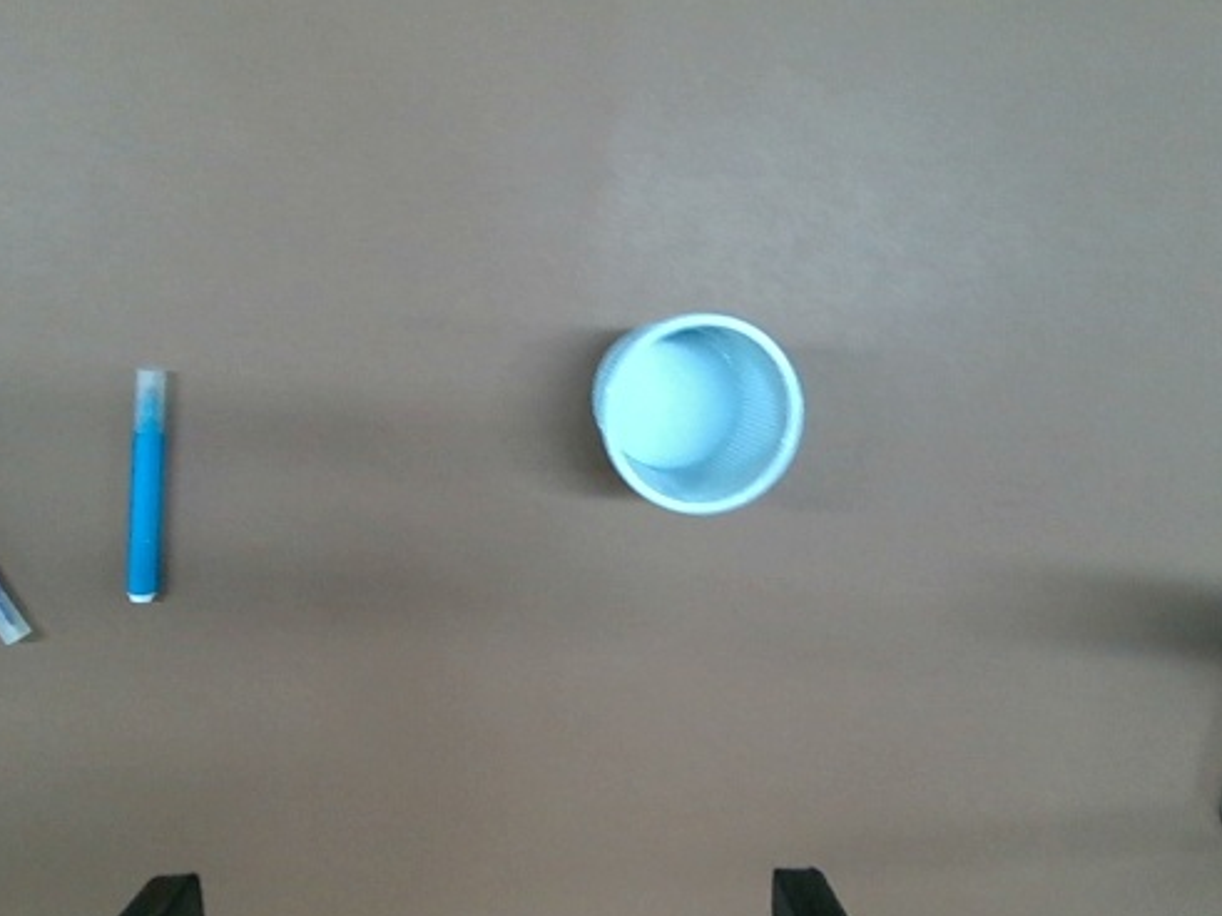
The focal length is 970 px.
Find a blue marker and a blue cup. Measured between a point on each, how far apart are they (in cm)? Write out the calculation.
Blue marker: at (145, 489), depth ≈ 52.8 cm
Blue cup: at (700, 409), depth ≈ 52.0 cm
Offset across the image ≈ 30.6 cm
Depth offset = 52.8 - 52.0 = 0.8 cm
Total distance = sqrt(offset across the image^2 + depth offset^2) = sqrt(30.6^2 + 0.8^2) = 30.6 cm
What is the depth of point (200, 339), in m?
0.520
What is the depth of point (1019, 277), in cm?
51.1
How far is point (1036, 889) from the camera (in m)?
0.595
